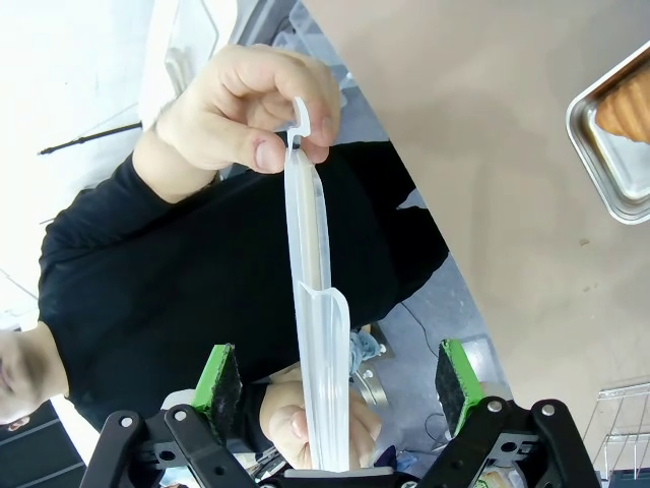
Input: Give me the direct distance from point x=382, y=52 to point x=158, y=27. Give it in mm. Answer in JSON.
Output: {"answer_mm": 1048}
Input: Out of point x=382, y=52 and point x=158, y=27, which one is the farther away? Answer in JSON.
Output: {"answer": "point x=158, y=27"}
Input: please estimate depth for point x=105, y=206
Give it in mm. Answer in JSON.
Output: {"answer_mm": 419}
Input: quick check: point x=440, y=442 or point x=150, y=76 closer to cam? Answer in JSON.
Output: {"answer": "point x=150, y=76"}
Input: What's the z-distance of point x=138, y=237 from the camera? Give it in mm. Answer in JSON.
Output: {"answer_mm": 463}
Input: How far is point x=61, y=317 from me, looking through this camera? Give it in mm. Answer in JSON.
Output: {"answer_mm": 413}
Input: Please determine how far apart point x=138, y=237 and point x=440, y=442 are. Give it in mm. Answer in JSON.
Output: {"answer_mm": 2169}
